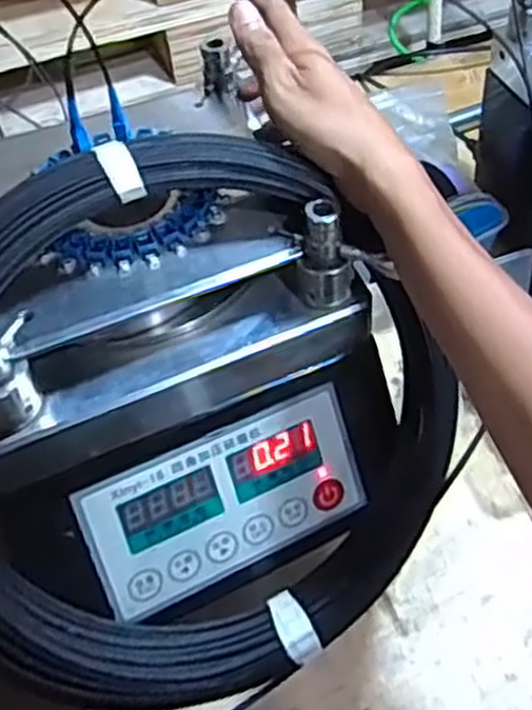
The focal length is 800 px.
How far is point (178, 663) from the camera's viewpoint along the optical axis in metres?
0.472

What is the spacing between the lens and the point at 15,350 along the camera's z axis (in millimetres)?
422

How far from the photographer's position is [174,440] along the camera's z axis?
0.482m

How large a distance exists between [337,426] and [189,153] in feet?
0.628

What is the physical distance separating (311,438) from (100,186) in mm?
198

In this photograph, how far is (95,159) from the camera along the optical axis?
0.412 metres

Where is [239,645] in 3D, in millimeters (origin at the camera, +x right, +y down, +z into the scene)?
(-9, 148, 481)

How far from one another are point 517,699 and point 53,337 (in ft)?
1.262

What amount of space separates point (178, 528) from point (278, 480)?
0.198 feet

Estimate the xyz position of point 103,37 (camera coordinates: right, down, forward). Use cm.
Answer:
(-19.4, -38.2, 95.3)

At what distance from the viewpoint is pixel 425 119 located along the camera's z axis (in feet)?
2.369

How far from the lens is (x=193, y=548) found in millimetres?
506

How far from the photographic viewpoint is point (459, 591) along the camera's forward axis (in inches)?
24.02

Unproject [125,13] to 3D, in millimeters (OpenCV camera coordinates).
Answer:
(-170, -412, 946)

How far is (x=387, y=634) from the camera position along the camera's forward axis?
1.958ft

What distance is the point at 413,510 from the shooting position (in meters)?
0.500
